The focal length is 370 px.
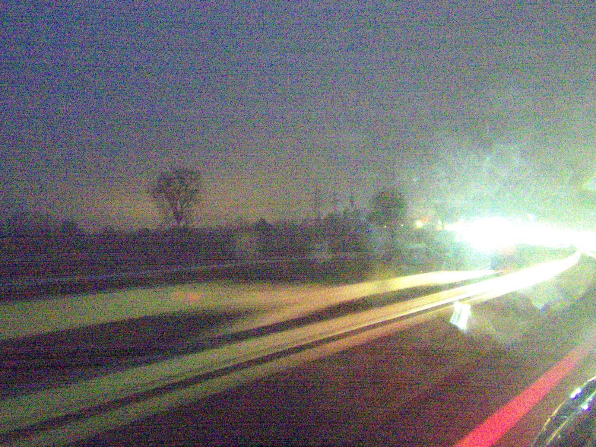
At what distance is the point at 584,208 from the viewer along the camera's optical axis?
76705 mm

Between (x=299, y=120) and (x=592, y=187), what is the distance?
93423mm

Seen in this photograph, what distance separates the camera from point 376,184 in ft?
9.06

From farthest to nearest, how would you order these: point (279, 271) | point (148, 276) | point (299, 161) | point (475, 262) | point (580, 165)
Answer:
1. point (580, 165)
2. point (475, 262)
3. point (279, 271)
4. point (148, 276)
5. point (299, 161)

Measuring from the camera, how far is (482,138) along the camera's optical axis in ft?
7.82

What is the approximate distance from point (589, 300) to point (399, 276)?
450cm

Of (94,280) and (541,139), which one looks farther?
(94,280)

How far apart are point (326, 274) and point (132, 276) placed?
16.3 feet

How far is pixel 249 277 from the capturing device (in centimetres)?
875

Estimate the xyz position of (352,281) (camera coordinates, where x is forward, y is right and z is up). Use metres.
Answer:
(10.14, 1.47, -1.52)

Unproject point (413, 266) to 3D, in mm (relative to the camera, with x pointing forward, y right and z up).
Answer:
(12757, 3892, -1401)

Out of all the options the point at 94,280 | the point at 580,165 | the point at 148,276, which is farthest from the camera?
the point at 580,165

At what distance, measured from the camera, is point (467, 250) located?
65.3 feet

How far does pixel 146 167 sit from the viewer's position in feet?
4.62

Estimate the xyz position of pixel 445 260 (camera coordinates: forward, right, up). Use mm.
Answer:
(14323, 5561, -1331)

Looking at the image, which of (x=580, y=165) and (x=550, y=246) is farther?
(x=580, y=165)

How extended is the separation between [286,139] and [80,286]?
5835mm

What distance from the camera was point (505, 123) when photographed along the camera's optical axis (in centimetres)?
238

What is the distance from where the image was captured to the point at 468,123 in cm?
247

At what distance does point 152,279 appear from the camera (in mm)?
7607

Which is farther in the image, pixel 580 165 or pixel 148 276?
pixel 580 165

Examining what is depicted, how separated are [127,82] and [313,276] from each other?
8782 millimetres

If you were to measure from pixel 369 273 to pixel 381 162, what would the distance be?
888 centimetres
